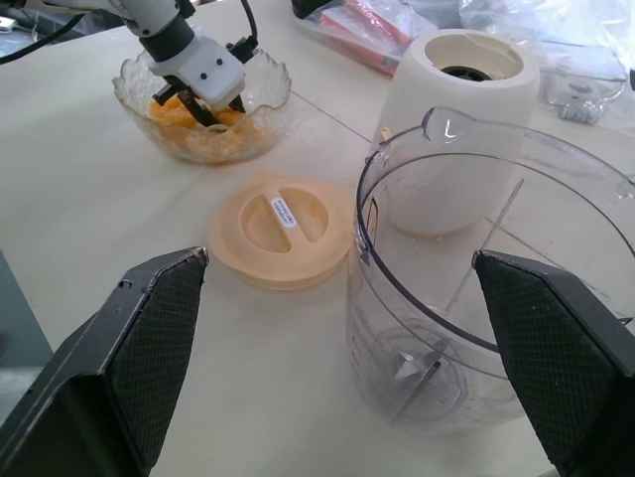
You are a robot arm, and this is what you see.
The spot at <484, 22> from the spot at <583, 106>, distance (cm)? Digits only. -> 18.8
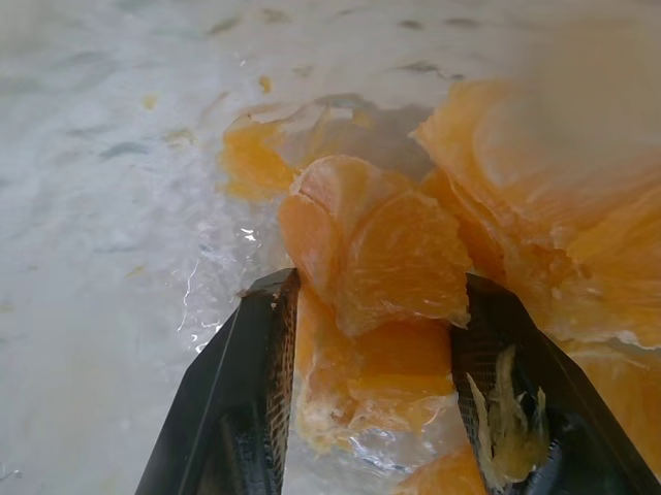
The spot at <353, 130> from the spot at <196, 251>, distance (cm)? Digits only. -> 5.6
